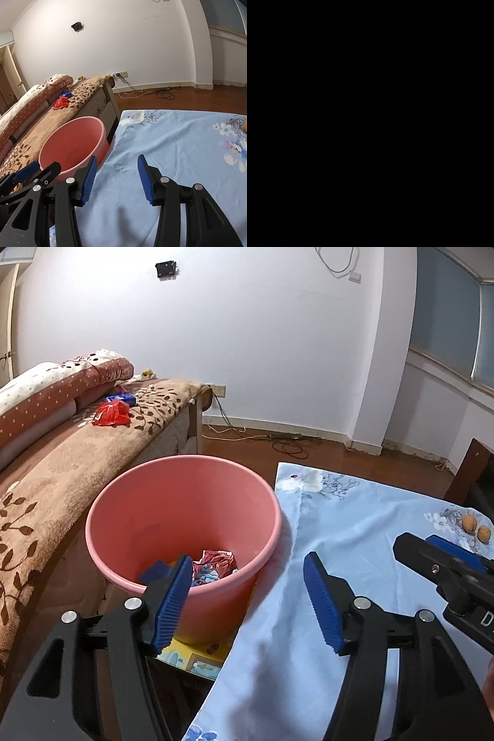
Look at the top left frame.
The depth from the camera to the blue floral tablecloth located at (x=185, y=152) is 22.5 centimetres.
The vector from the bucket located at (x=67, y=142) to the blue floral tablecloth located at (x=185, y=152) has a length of 39.0 centimetres.
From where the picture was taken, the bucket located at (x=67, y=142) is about 40.3 centimetres away.
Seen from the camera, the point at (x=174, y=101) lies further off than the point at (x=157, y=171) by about 120.3 centimetres.
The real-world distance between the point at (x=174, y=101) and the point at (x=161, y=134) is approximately 116.9 centimetres.
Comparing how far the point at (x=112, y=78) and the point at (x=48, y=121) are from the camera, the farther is the point at (x=112, y=78).
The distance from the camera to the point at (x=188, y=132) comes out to 26.1 centimetres.
